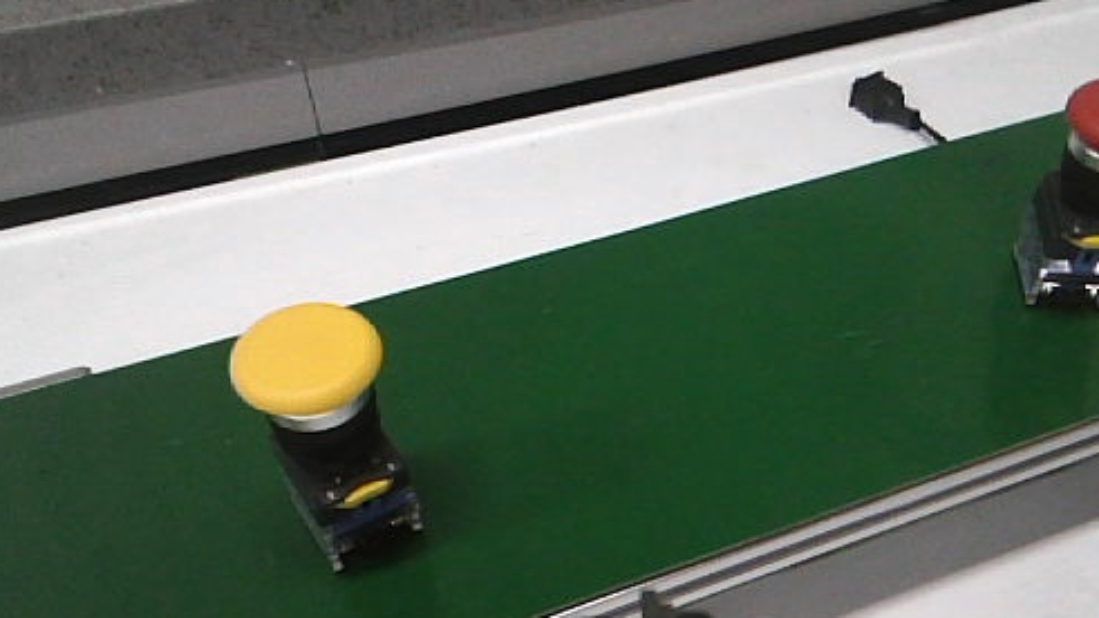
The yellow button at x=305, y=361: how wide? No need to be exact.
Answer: 4 cm.
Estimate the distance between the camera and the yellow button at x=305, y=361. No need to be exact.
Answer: 27 cm.
